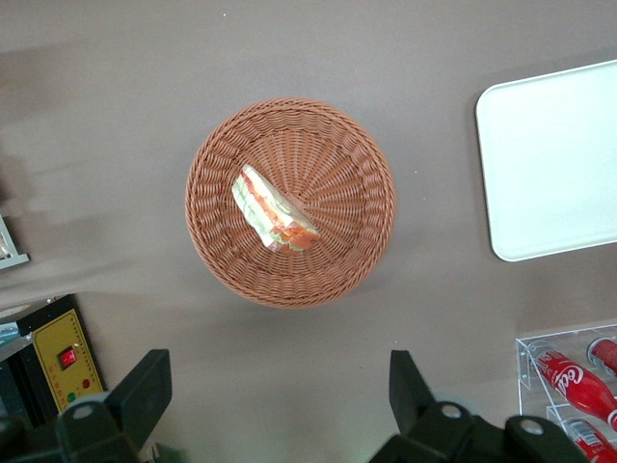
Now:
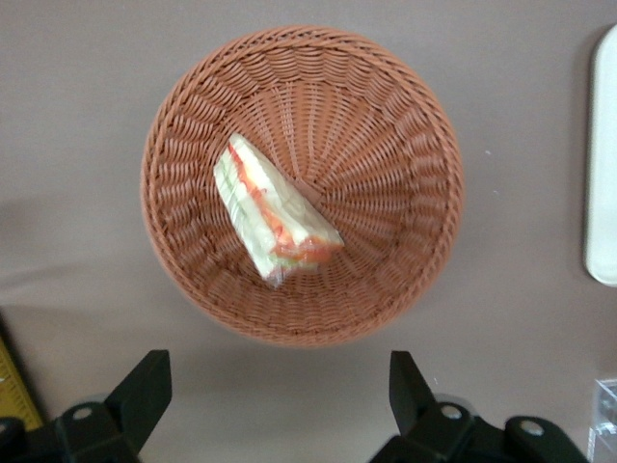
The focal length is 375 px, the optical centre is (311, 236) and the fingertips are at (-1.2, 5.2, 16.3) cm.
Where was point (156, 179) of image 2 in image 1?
[195, 194]
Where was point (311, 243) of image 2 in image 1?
[295, 227]
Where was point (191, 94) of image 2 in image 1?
[218, 140]
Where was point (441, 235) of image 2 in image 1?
[383, 226]
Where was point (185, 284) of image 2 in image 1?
[212, 265]
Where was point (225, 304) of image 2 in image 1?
[239, 280]
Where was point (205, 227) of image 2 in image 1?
[225, 229]
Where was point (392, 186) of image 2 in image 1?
[351, 196]
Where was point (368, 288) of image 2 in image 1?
[339, 268]
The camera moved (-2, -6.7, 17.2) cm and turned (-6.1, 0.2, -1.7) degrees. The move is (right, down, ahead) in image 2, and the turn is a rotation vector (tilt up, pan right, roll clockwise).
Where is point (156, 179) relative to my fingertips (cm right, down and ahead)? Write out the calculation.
In image 1: (195, 194)
Lens distortion: small
Without the rotation = (195, 194) rotated by (6.1, -0.2, 1.7) degrees = (193, 149)
Disparity in x = 193 − 156 = 37 px
Pixels from centre = 193 − 311 = -118 px
Depth = (focal length × move right − pixels from centre × move ahead) / disparity = (375 × (-2) − (-118) × 17.2) / 37 = (-750 − (-2029.6)) / 37 = 1279.6 / 37 = 34.6 cm
Right of the camera = (x − centre x) × depth / focal length = (156 − 311) × 34.6 / 375 = -14.3 cm
Down from the camera = (y − centre y) × depth / focal length = (179 − 236) × 34.6 / 375 = -5.3 cm
Offset = (right, down, depth) − fingertips = (-14.3, -5.3, 34.6) − (-1.2, 5.2, 16.3) = (-13.1, -10.5, 18.3) cm
Between the fingers? no
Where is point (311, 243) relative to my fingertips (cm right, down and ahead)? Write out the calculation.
In image 1: (295, 227)
Lens distortion: small
Without the rotation = (295, 227) rotated by (6.1, -0.2, 1.7) degrees = (294, 186)
Disparity in y = 186 − 243 = -57 px
Pixels from centre = 186 − 236 = -50 px
Depth = (focal length × move down − pixels from centre × move ahead) / disparity = (375 × (-6.7) − (-50) × 17.2) / (-57) = (-2512.5 − (-860)) / (-57) = -1652.5 / (-57) = 29.0 cm
Right of the camera = (x − centre x) × depth / focal length = (311 − 311) × 29.0 / 375 = 0.0 cm
Down from the camera = (y − centre y) × depth / focal length = (243 − 236) × 29.0 / 375 = 0.5 cm
Offset = (right, down, depth) − fingertips = (0.0, 0.5, 29.0) − (-1.2, 5.2, 16.3) = (1.2, -4.7, 12.7) cm
Between the fingers? no
